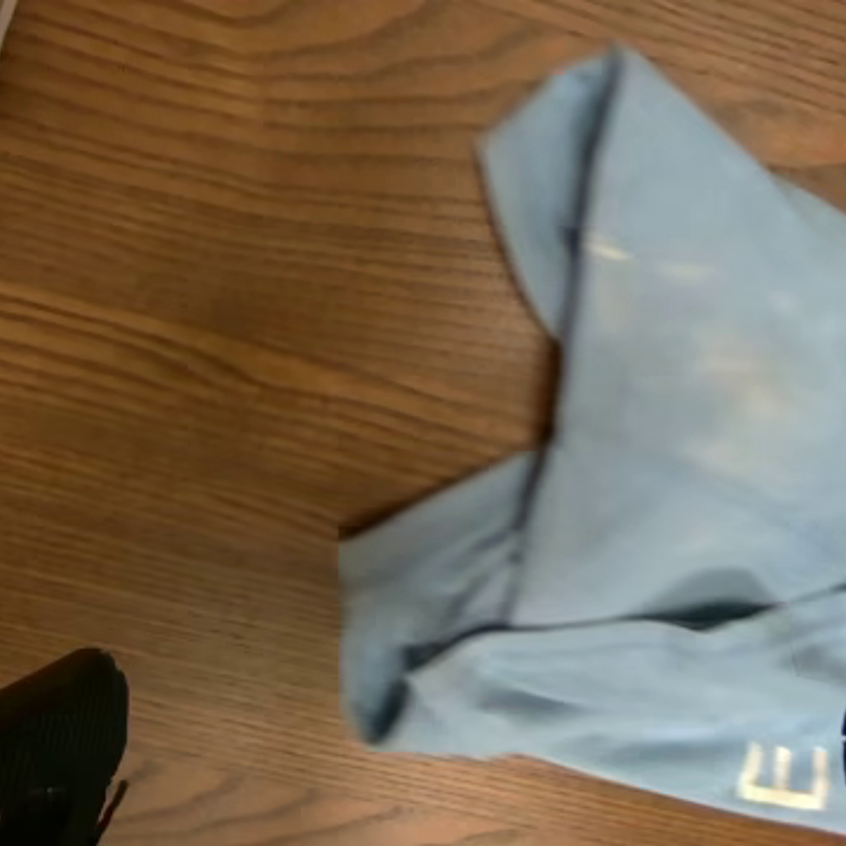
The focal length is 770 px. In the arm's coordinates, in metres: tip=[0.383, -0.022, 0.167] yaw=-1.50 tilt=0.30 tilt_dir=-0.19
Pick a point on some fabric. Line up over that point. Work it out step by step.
Fabric: pixel (842, 489)
Spot straight below the gripper: (450, 437)
Error right in the picture ≈ 0.134 m
Error up in the picture ≈ -0.016 m
Picture right, in the arm's axes = (cos(yaw), sin(yaw)) = (cos(-1.50), sin(-1.50)) = (0.071, -0.997)
Picture up, in the arm's axes = (-sin(yaw), cos(yaw)) = (0.997, 0.071)
Move = error right × picture right + error up × picture up = 0.134 × (0.071, -0.997) + (-0.016) × (0.997, 0.071) = (-0.006, -0.135) m
Goal = tip + move = (0.383, -0.022) + (-0.006, -0.135) = (0.377, -0.157) m
Length of the move = √((-0.006)² + (-0.135)²) = 0.135 m
Lined up before moving (within 0.02 m)? 0.135 ≥ 0.02, so no
